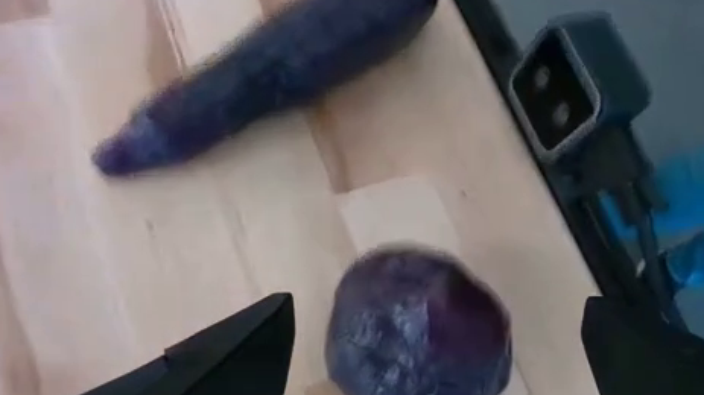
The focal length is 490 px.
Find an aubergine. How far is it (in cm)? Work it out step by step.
Pixel: (356, 18)
Endpoints: (245, 37), (291, 106)
Span in the image = √((291 - 245)² + (106 - 37)²) = 83 px
Physical span ≈ 3.2 cm
Depth = focal length × physical span / span in the image = 490 × 3.2 / 83 = 18.9 cm
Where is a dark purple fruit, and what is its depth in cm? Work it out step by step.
Pixel: (420, 351)
Endpoints: (327, 339), (510, 339)
Span in the image = 510 - 327 = 183 px
Physical span ≈ 5.9 cm
Depth = focal length × physical span / span in the image = 490 × 5.9 / 183 = 15.8 cm
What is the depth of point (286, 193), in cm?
20.9
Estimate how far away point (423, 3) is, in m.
0.217
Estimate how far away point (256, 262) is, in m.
0.198
